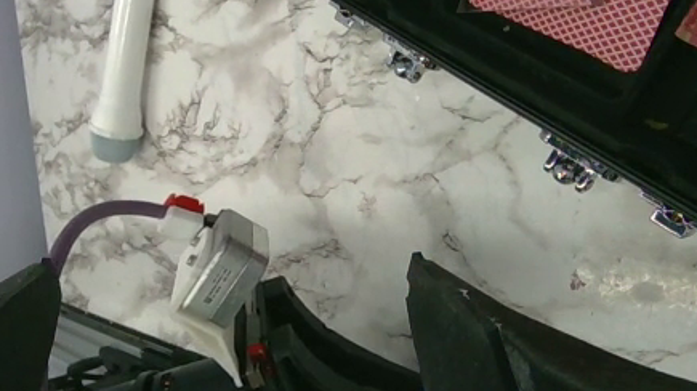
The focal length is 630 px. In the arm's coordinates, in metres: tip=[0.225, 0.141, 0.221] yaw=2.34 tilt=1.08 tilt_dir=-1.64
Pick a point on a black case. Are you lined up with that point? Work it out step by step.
Black case: at (675, 125)
Going straight down, the gripper lands at: (577, 192)
Gap right in the image ≈ 0.029 m
Gap up in the image ≈ 0.028 m
Image right, in the arm's axes = (cos(yaw), sin(yaw)) = (cos(2.34), sin(2.34)) = (-0.696, 0.718)
Image up, in the arm's axes = (-sin(yaw), cos(yaw)) = (-0.718, -0.696)
Move = gap right × image right + gap up × image up = 0.029 × (-0.696, 0.718) + 0.028 × (-0.718, -0.696) = (-0.040, 0.001) m
Goal = tip + move = (0.225, 0.141) + (-0.040, 0.001) = (0.185, 0.142) m
Distance to move = √((-0.040)² + 0.001²) = 0.040 m
Lined up (within 0.02 m)? 0.040 ≥ 0.02, so no
